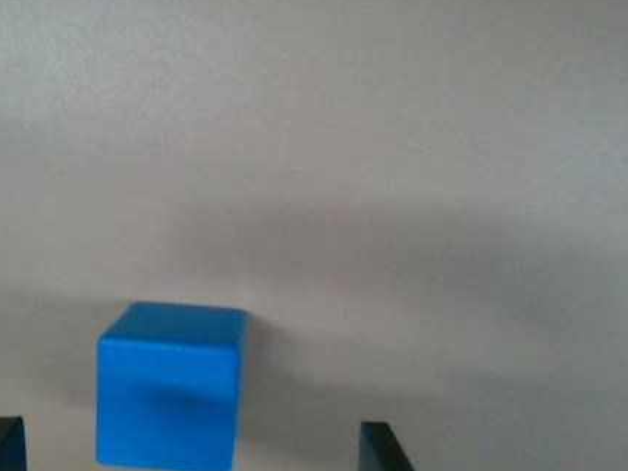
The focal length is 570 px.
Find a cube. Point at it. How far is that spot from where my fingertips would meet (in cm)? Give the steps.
Where the fingertips would meet: pixel (198, 434), depth ≈ 16.4 cm
Cube: pixel (169, 386), depth ≈ 20.2 cm
Forward = object depth - fingertip depth = 20.2 - 16.4 = 3.8 cm
Right of the fingertips ≈ -1.3 cm
Down from the fingertips ≈ -0.3 cm
Straight-line distance = √(forward² + right² + down²) = √(3.8² + (-1.3)² + (-0.3)²) = 4.0 cm
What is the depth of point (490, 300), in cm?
23.5
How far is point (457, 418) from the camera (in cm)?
24.4
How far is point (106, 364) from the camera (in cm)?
20.2
